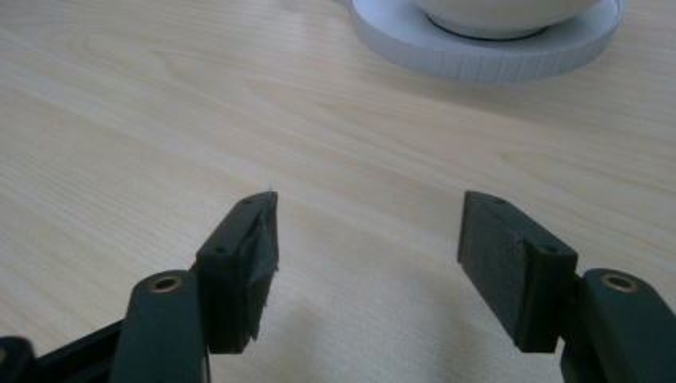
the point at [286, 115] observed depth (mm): 202
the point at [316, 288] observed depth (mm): 140
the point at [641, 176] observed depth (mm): 155
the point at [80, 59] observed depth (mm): 253
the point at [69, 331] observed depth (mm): 133
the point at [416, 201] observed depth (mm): 161
